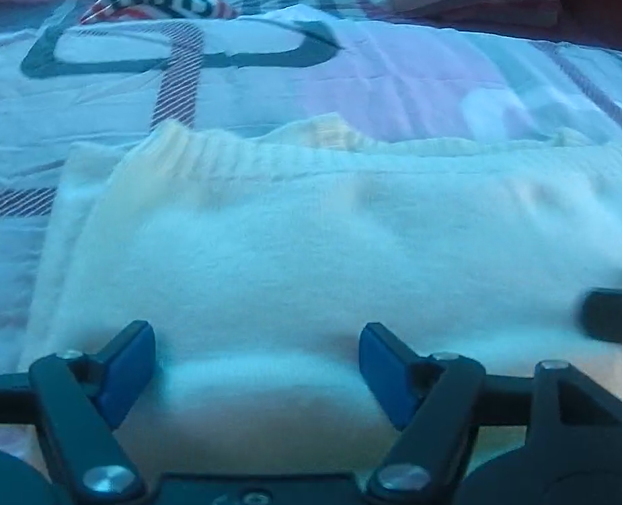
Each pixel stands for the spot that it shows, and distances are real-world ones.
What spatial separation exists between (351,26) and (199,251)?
28.8cm

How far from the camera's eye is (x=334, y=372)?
153 millimetres

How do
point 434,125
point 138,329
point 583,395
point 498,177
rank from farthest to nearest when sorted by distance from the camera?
point 434,125
point 498,177
point 138,329
point 583,395

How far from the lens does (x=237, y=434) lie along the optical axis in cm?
13.6

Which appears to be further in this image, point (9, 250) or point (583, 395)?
point (9, 250)

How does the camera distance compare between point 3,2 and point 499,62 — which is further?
point 3,2

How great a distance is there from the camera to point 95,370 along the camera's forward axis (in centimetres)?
10.5

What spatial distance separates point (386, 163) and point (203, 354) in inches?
5.35

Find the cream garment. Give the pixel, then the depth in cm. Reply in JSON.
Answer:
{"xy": [337, 231], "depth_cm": 20.4}

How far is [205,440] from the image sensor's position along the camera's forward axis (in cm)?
13.4

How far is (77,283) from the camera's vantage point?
171 millimetres

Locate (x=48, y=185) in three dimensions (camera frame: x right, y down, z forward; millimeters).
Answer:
(-132, -32, 227)

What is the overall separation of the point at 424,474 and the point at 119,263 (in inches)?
5.85

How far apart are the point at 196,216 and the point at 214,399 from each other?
90 mm

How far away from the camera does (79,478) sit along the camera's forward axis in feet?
0.192

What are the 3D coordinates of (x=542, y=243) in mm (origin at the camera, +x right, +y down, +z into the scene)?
(103, -3, 206)

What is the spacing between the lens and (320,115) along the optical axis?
289 millimetres

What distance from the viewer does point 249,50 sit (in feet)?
1.142
